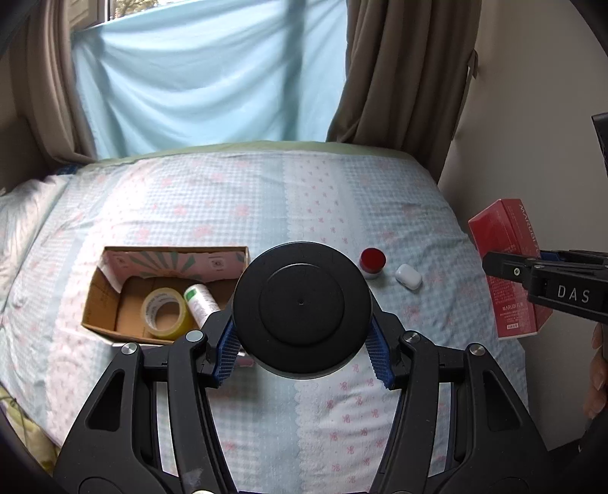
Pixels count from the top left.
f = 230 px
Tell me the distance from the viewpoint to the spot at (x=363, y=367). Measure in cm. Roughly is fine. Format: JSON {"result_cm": 34}
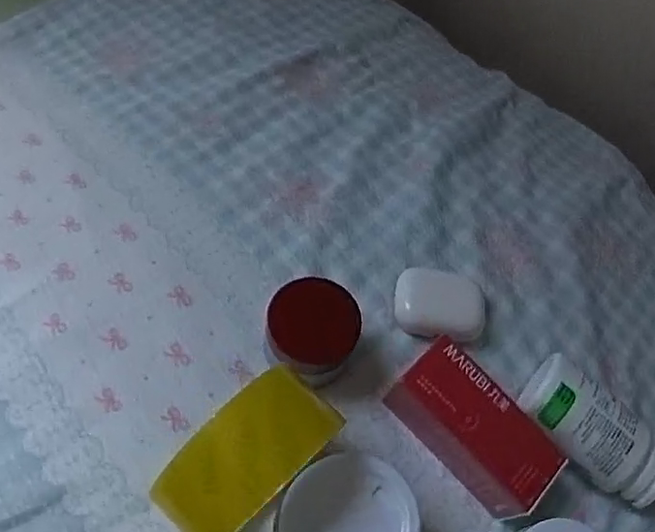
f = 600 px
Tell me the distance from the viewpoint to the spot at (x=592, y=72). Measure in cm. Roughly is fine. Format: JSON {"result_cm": 63}
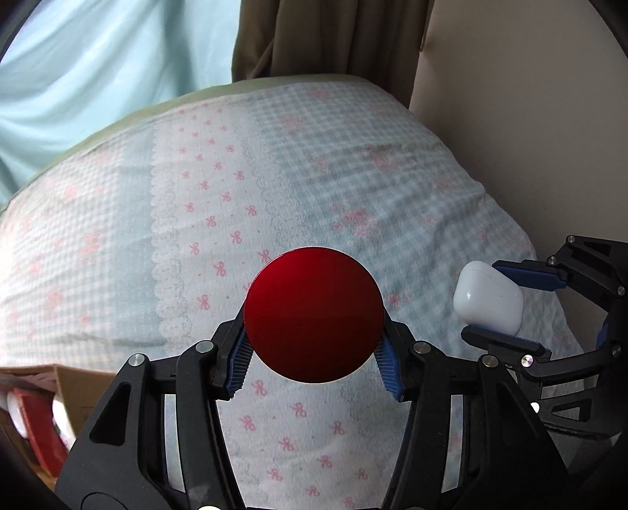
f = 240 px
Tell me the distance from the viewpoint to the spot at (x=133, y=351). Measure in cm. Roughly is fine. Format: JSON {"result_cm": 18}
